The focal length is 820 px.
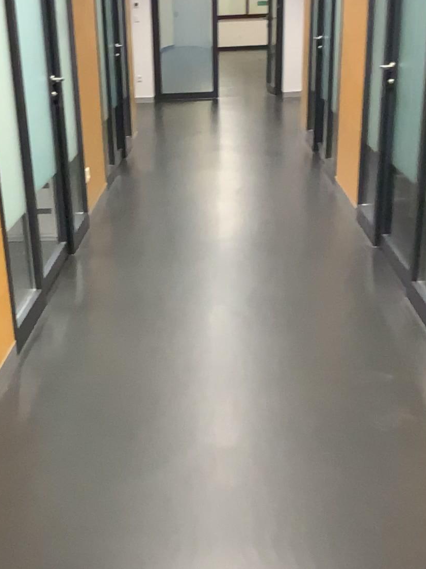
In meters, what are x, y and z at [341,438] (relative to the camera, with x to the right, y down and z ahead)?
(0.43, 0.52, 2.79)

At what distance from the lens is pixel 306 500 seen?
8.04 feet

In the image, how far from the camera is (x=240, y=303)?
13.3 ft

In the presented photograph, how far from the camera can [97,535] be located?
229 centimetres

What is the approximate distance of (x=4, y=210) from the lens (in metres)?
3.54

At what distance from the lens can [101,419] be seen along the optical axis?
116 inches

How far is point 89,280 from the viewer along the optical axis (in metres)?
4.47

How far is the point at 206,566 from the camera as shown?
216 cm

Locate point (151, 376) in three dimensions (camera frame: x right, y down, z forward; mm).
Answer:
(-246, 371, 3286)

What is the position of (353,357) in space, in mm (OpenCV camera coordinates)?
(571, 300, 3397)

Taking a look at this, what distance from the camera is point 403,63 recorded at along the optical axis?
412 cm

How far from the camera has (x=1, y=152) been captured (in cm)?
356
